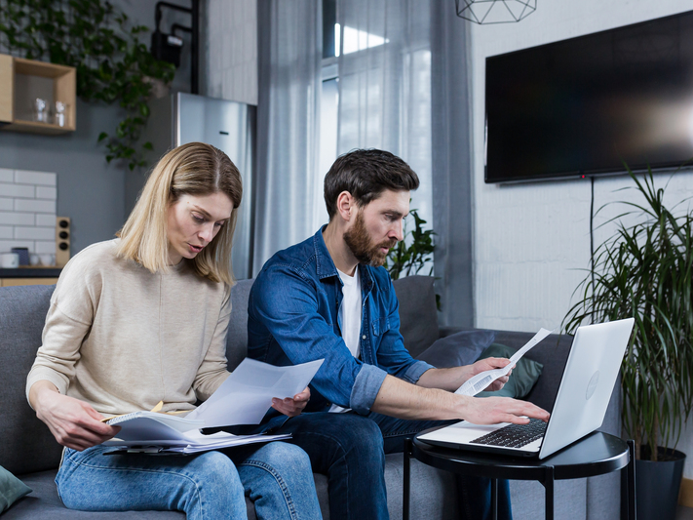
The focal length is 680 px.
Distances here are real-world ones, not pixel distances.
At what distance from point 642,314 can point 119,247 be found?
168cm

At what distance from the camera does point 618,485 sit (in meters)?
2.20

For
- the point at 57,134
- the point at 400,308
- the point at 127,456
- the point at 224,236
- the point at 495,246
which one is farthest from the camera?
the point at 57,134

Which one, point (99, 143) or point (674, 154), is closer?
point (674, 154)

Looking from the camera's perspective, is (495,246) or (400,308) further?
(495,246)

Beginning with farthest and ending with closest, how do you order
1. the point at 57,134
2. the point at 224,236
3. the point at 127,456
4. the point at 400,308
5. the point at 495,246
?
the point at 57,134
the point at 495,246
the point at 400,308
the point at 224,236
the point at 127,456

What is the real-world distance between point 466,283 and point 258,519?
1892 mm

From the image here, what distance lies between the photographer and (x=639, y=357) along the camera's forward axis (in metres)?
2.22

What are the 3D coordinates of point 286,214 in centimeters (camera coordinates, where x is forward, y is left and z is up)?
(386, 34, 26)

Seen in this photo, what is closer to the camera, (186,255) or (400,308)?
(186,255)

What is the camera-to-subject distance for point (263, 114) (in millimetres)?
4038

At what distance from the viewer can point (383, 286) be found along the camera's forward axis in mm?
1892

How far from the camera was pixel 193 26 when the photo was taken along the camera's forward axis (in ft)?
15.7

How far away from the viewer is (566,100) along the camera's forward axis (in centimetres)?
279

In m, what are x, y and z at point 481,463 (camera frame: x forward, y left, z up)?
(1.17, -0.23, -0.35)

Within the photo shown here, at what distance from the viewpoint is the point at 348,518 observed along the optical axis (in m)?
1.41

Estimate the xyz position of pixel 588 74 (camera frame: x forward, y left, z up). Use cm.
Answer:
(272, -96, 73)

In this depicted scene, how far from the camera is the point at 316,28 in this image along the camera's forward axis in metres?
3.81

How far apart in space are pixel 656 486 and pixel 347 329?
1276 millimetres

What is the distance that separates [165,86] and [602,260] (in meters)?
3.22

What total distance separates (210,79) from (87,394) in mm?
3741

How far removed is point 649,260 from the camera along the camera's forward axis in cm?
226

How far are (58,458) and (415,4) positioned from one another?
8.36ft
